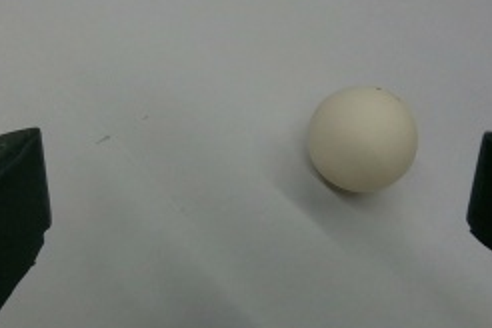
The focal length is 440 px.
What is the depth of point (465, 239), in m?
0.17
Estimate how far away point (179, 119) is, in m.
0.18
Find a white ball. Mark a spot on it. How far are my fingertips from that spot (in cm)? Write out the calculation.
Where the fingertips would meet: pixel (255, 142), depth ≈ 11.2 cm
White ball: pixel (361, 133), depth ≈ 15.1 cm
Forward = object depth - fingertip depth = 15.1 - 11.2 = 3.9 cm
Right of the fingertips ≈ 4.0 cm
Down from the fingertips ≈ -0.1 cm
Distance = √(forward² + right² + down²) = √(3.9² + 4.0² + (-0.1)²) = 5.6 cm
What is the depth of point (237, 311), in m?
0.14
